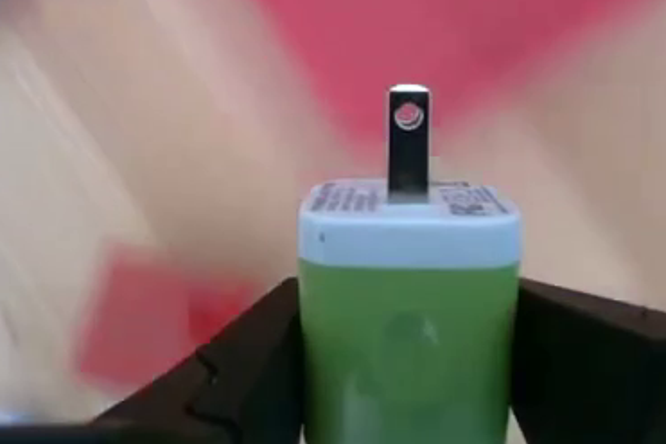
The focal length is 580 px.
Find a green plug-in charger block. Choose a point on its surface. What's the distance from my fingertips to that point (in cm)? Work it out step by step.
Where the fingertips would meet: at (410, 306), depth ≈ 10.9 cm
Green plug-in charger block: at (408, 241), depth ≈ 8.1 cm
Forward = object depth − fingertip depth = 8.1 − 10.9 = -2.8 cm
Right of the fingertips ≈ -0.3 cm
Down from the fingertips ≈ -1.4 cm
Distance = √(forward² + right² + down²) = √((-2.8)² + (-0.3)² + (-1.4)²) = 3.1 cm
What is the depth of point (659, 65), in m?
0.24
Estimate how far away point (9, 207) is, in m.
0.22
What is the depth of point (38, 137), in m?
0.22
